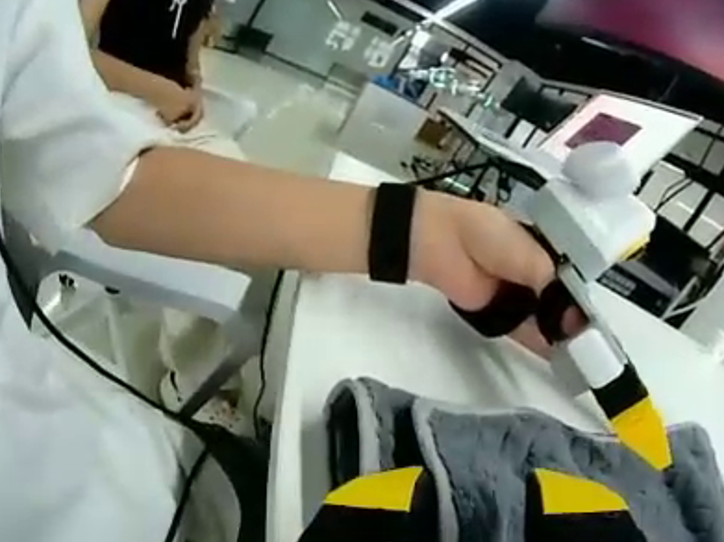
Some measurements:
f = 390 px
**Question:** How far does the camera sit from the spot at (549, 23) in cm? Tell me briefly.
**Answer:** The spot at (549, 23) has a depth from the camera of 67 cm.

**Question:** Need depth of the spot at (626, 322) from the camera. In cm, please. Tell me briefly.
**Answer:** From the lens, the spot at (626, 322) is about 53 cm away.

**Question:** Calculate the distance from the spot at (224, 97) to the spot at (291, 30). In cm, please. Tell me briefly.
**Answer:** The spot at (291, 30) lies at a distance from the spot at (224, 97) of about 563 cm.

